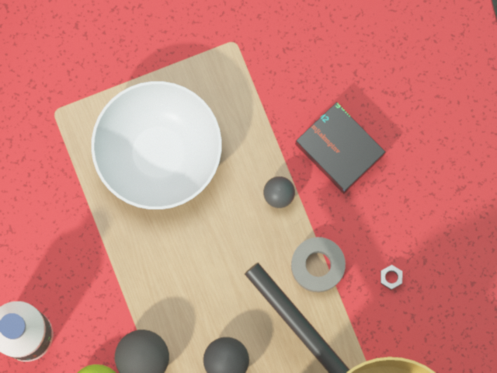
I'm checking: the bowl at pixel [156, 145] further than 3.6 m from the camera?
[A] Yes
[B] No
B

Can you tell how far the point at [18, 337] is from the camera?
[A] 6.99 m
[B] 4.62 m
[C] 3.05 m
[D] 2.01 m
D

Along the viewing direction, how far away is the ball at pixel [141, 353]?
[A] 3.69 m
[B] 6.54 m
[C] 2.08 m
C

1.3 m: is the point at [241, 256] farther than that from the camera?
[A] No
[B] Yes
B

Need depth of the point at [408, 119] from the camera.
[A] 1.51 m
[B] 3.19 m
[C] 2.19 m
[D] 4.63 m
C

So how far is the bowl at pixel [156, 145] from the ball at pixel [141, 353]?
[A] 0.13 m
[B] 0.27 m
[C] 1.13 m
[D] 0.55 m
B

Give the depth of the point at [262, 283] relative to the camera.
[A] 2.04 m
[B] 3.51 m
A

